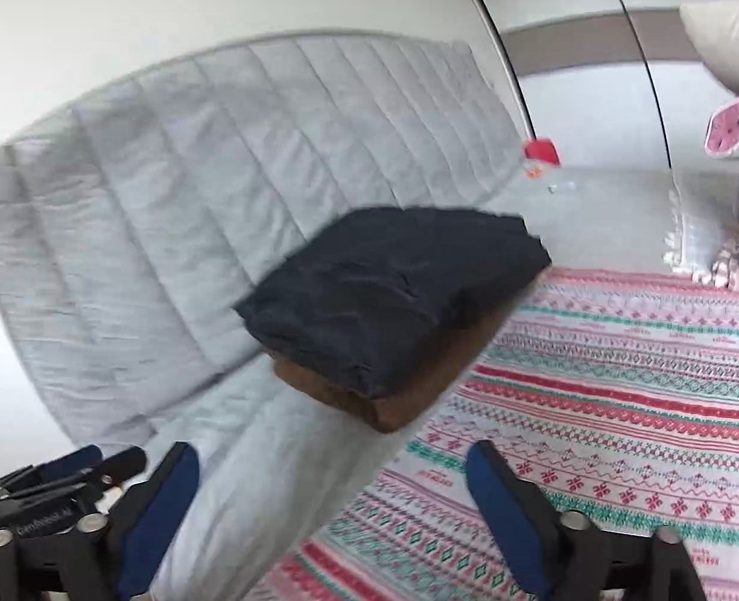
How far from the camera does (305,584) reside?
272 mm

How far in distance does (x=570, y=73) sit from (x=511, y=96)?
0.44 metres

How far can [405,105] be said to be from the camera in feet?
3.36

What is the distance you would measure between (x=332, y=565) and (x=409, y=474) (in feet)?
0.42

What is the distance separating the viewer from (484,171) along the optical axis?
1248mm

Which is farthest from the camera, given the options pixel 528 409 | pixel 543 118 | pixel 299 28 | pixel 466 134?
pixel 543 118

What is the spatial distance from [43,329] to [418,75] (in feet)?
4.19

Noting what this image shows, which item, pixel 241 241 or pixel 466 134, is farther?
pixel 466 134

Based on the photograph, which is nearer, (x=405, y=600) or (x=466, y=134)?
(x=405, y=600)

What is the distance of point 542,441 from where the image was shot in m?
0.35

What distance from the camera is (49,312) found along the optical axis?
0.43m

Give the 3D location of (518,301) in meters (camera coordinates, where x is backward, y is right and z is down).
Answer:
(-0.603, 0.258, -0.003)

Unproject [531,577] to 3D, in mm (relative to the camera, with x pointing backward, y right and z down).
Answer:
(-64, 41, 65)

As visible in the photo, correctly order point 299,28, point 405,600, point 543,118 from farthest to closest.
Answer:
point 543,118, point 299,28, point 405,600

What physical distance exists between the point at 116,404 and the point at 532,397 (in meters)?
0.62

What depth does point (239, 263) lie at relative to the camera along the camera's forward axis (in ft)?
2.11

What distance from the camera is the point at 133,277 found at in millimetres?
524

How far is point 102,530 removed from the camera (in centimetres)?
6.0

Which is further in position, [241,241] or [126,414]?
[241,241]

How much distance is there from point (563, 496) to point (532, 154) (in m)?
1.92

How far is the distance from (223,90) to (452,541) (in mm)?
859

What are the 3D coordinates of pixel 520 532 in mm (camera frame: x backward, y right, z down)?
(-75, 40, 57)

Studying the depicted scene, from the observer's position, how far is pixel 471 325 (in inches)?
18.89
